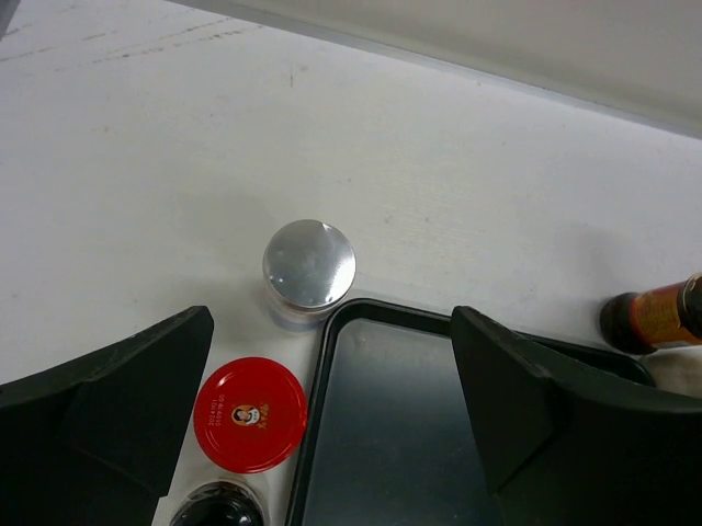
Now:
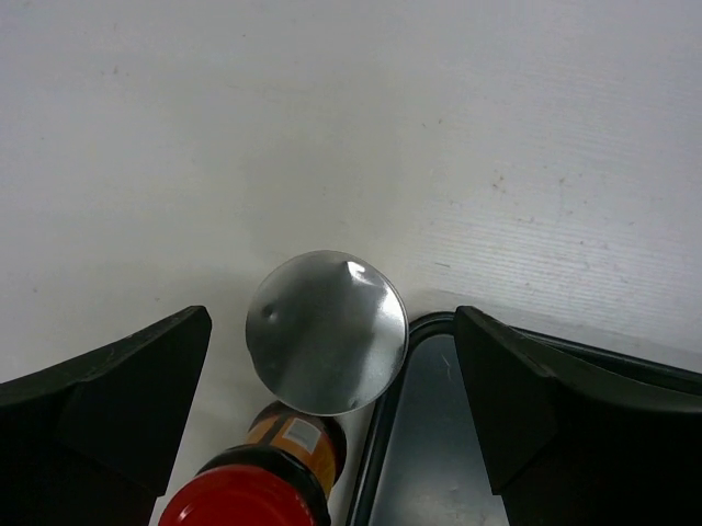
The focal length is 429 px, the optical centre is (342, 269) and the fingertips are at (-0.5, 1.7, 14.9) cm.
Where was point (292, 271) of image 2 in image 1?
[291, 228]
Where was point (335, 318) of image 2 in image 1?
[318, 253]
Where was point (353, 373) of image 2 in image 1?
[329, 283]
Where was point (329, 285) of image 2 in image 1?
[313, 235]
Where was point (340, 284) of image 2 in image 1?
[319, 234]
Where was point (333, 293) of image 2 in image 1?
[316, 239]
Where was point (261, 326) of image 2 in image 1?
[275, 257]
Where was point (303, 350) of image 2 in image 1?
[300, 270]
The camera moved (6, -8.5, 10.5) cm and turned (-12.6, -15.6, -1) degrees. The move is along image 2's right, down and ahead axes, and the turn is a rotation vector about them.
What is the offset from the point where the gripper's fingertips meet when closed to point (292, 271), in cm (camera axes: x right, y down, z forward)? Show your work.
In image 1: (291, 228)
Lens distortion: small
With the camera's turn undone = (291, 228) rotated by (12.6, 15.6, 1) degrees = (411, 128)
Shift in y = 128 - 271 = -143 px
Pixels from centre = 128 - 269 = -141 px
Depth = (focal length × move down - pixels from centre × move ahead) / shift = (429 × (-8.5) - (-141) × 10.5) / (-143) = (-3646.5 - (-1480.5)) / (-143) = -2166 / (-143) = 15.1 cm
Right of the camera = (x - centre x) × depth / focal length = (292 - 342) × 15.1 / 429 = -1.8 cm
Down from the camera = (y - centre y) × depth / focal length = (271 - 269) × 15.1 / 429 = 0.1 cm
Offset = (right, down, depth) - fingertips = (-1.8, 0.1, 15.1) - (-0.5, 1.7, 14.9) = (-1.3, -1.6, 0.2) cm
Would the fingertips close on that exact spot? maybe
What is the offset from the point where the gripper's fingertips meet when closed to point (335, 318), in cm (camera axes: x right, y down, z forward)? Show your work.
In image 1: (318, 253)
Lens distortion: small
With the camera's turn undone = (318, 253) rotated by (12.6, 15.6, 1) degrees = (439, 155)
Shift in y = 155 - 318 = -163 px
Pixels from centre = 155 - 269 = -114 px
Depth = (focal length × move down - pixels from centre × move ahead) / shift = (429 × (-8.5) - (-114) × 10.5) / (-163) = (-3646.5 - (-1197)) / (-163) = -2449.5 / (-163) = 15.0 cm
Right of the camera = (x - centre x) × depth / focal length = (335 - 342) × 15.0 / 429 = -0.2 cm
Down from the camera = (y - centre y) × depth / focal length = (318 - 269) × 15.0 / 429 = 1.7 cm
Offset = (right, down, depth) - fingertips = (-0.2, 1.7, 15.0) - (-0.5, 1.7, 14.9) = (0.3, 0.0, 0.1) cm
Would the fingertips close on that exact spot? yes
